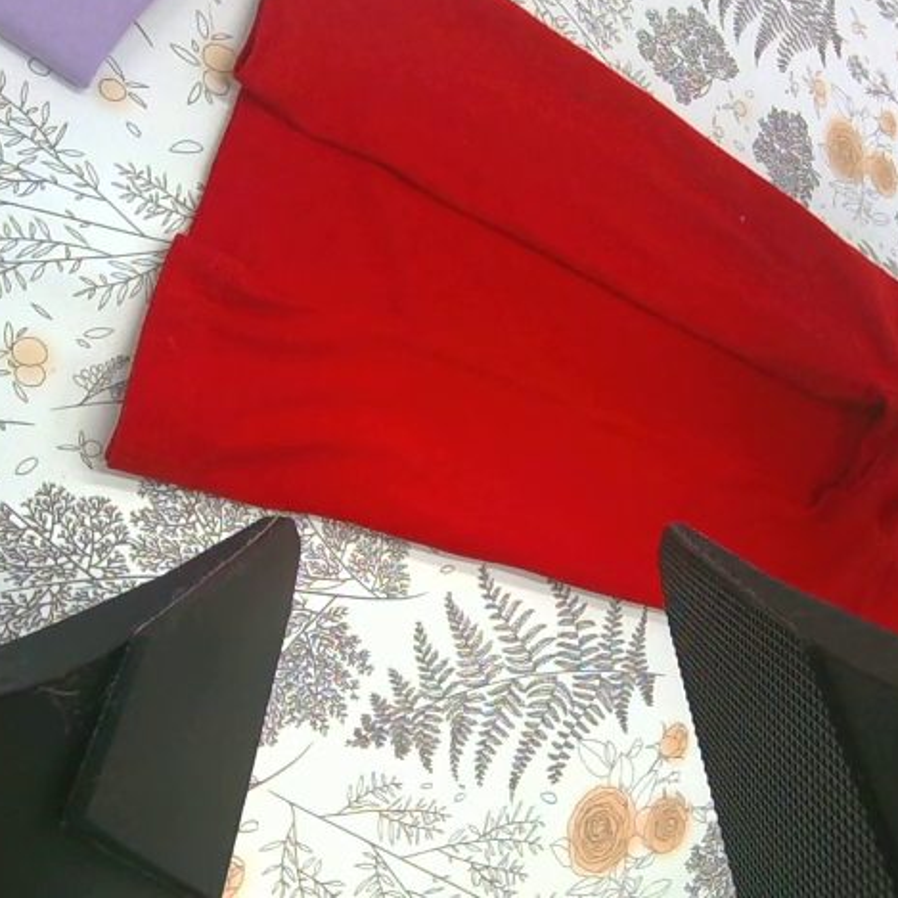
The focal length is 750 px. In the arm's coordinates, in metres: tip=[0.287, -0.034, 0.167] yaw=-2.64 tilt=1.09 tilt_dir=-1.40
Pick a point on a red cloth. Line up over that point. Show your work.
Red cloth: at (479, 313)
Going straight down, the gripper lands at: (263, 532)
Offset right in the picture ~ 0.089 m
Offset up in the picture ~ 0.095 m
Picture right, in the arm's axes = (cos(yaw), sin(yaw)) = (cos(-2.64), sin(-2.64)) = (-0.877, -0.481)
Picture up, in the arm's axes = (-sin(yaw), cos(yaw)) = (0.481, -0.877)
Move = offset right * picture right + offset up * picture up = 0.089 * (-0.877, -0.481) + 0.095 * (0.481, -0.877) = (-0.032, -0.126) m
Goal = tip + move = (0.287, -0.034) + (-0.032, -0.126) = (0.255, -0.160) m
Distance to move = sqrt((-0.032)**2 + (-0.126)**2) = 0.130 m
Already lined up (within 0.02 m)? 0.130 >= 0.02, so no
